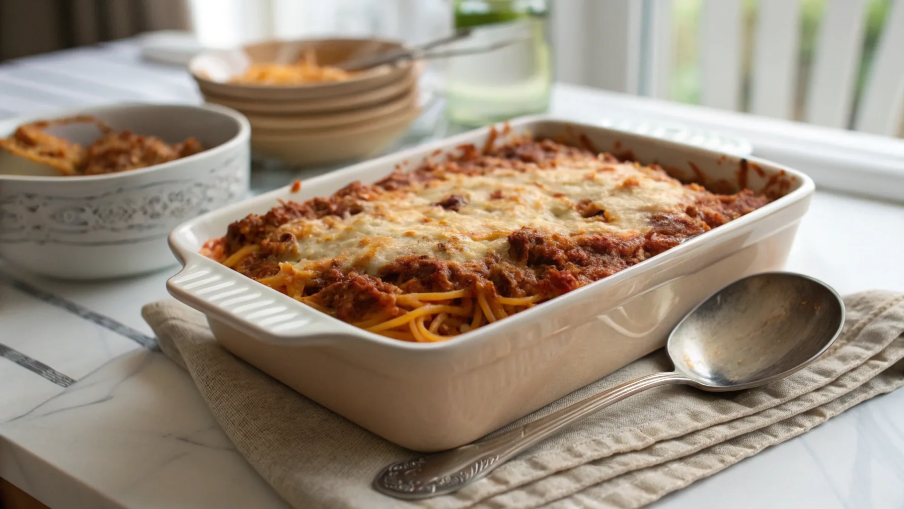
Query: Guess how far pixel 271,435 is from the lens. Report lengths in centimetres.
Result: Approximately 57.2 cm.
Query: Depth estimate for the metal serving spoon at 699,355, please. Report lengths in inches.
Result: Approximately 24.8 in.
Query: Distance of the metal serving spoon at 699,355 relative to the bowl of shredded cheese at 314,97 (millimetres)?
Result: Approximately 363 mm.
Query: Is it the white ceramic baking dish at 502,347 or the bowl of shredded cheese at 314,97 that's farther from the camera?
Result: The bowl of shredded cheese.
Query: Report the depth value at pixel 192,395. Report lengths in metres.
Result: Approximately 0.624 m.
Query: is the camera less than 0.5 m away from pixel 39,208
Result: No.
